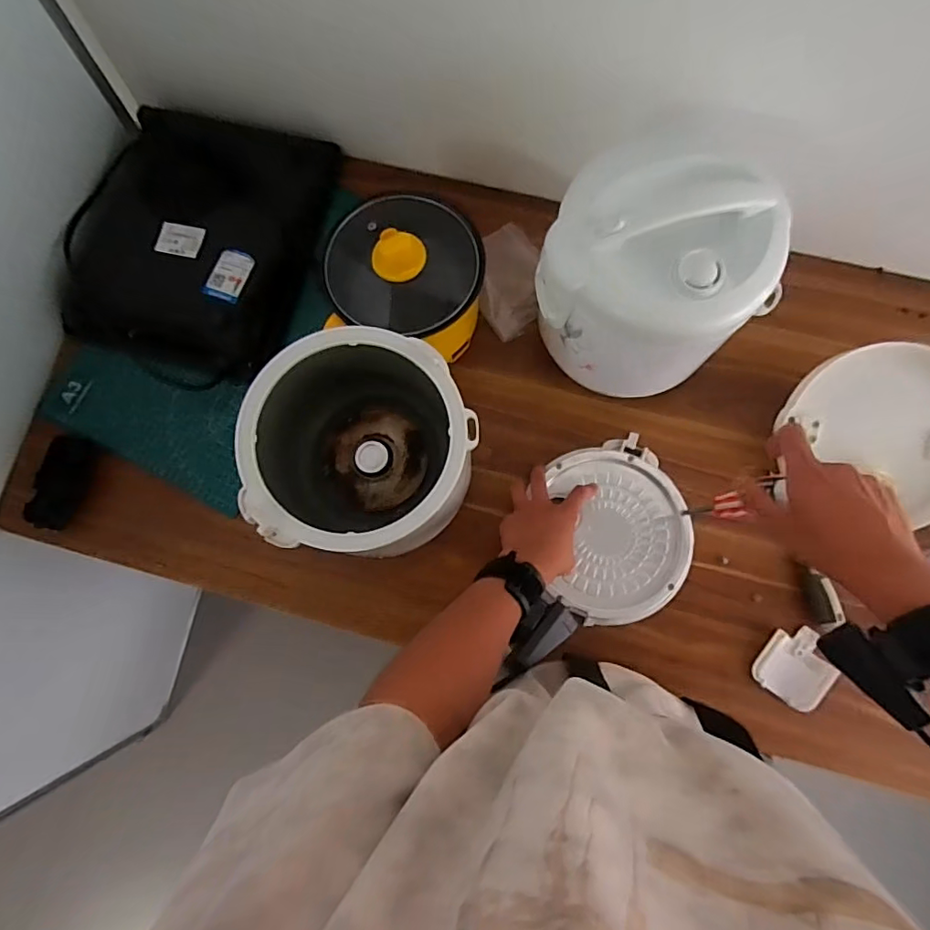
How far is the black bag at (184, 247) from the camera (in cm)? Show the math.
Edge pixels: (239, 121), (153, 360)
Real span ≈ 32.2 cm
Apparent span = √((239 − 153)² + (360 − 121)²) = 254 px
Focal length ≈ 540 px
Distance from the camera = focal length × real span ÷ apparent span = 540 × 32.2 ÷ 254 = 68.5 cm
